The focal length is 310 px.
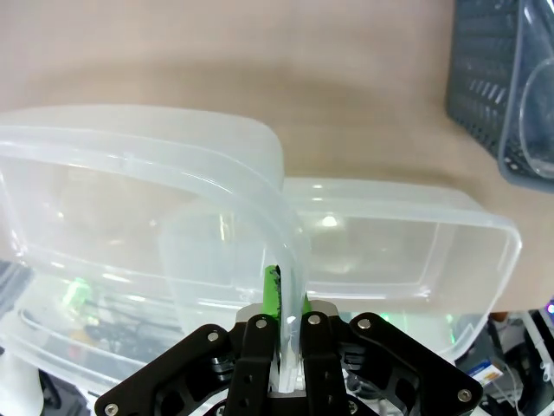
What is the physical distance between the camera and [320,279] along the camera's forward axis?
381 mm

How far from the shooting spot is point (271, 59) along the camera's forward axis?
26.1 centimetres

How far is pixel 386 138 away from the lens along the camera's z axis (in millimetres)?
288

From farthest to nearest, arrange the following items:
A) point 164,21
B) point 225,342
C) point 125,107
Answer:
point 125,107, point 164,21, point 225,342

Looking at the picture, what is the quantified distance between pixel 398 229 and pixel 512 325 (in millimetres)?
1900

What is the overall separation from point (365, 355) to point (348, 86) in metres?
0.240

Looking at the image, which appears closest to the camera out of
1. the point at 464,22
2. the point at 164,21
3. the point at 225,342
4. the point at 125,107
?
the point at 225,342

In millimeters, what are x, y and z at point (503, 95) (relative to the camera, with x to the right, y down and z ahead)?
(154, -81, 163)

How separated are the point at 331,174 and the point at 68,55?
323mm

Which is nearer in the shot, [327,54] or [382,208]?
[382,208]

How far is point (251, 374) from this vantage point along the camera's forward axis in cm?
8.1

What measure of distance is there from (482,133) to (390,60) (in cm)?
10.8

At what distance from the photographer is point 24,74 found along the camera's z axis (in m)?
0.272

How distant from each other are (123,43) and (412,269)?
416mm

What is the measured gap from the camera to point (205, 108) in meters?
0.289

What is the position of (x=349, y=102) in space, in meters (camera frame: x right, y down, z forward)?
(0.067, -0.104, 0.275)

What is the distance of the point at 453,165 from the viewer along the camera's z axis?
0.961 feet

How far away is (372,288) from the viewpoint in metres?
0.380

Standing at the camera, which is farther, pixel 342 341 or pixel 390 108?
pixel 390 108

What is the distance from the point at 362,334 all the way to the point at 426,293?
1.106 ft

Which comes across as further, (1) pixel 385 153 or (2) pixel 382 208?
(1) pixel 385 153

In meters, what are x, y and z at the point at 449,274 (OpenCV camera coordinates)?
(0.223, 0.078, 0.360)

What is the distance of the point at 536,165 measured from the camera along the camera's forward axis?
16.5cm
